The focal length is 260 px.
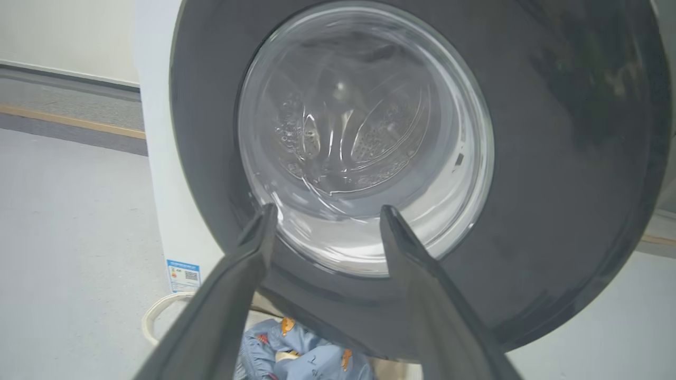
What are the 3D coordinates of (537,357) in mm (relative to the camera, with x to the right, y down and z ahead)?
(551, 473, 684)

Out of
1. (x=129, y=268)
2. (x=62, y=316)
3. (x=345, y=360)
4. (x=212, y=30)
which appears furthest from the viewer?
(x=129, y=268)

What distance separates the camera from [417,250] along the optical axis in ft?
0.259

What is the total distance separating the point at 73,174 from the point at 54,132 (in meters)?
0.281

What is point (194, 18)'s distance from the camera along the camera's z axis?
284 mm

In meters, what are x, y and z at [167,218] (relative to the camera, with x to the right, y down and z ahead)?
(-0.317, 0.060, 0.472)

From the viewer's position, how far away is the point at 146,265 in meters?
0.673

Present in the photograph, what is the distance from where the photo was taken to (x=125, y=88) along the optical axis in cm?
112.7

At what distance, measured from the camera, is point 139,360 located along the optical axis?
1.598ft

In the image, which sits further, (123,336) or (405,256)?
(123,336)

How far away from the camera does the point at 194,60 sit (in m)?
0.311

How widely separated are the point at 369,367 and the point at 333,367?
107mm

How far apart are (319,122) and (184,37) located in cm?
19.9

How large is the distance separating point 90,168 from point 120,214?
33.1cm

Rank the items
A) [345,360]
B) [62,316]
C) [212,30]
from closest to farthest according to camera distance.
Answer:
1. [212,30]
2. [345,360]
3. [62,316]

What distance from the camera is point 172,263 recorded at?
53.4cm

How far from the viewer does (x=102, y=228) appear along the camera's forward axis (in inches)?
29.16

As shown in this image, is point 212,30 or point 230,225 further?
point 230,225

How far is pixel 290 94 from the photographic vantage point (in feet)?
1.208

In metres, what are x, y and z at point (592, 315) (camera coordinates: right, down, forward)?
(0.901, 0.457, 0.867)

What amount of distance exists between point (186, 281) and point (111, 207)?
0.503m

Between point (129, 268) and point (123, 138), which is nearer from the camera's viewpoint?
point (129, 268)

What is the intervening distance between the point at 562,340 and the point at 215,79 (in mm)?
1116
